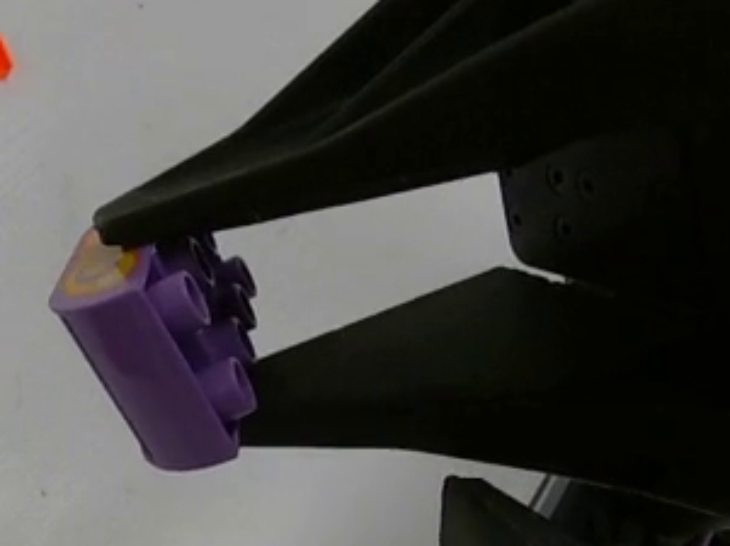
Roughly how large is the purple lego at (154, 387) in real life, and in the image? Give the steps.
Physical span: about 3.4 cm
Endpoints: (151, 249), (156, 465)
Span in pixels = sqrt((156 - 151)^2 + (465 - 249)^2) = 216 px
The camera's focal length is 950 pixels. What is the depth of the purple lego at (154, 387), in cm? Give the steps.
Depth = focal length * physical span / span in pixels = 950 * 3.4 / 216 = 15.0 cm
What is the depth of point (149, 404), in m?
0.145
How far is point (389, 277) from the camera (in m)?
0.456
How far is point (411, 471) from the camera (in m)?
0.431
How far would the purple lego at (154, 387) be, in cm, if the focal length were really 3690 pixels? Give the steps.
Depth = focal length * physical span / span in pixels = 3690 * 3.4 / 216 = 58.1 cm
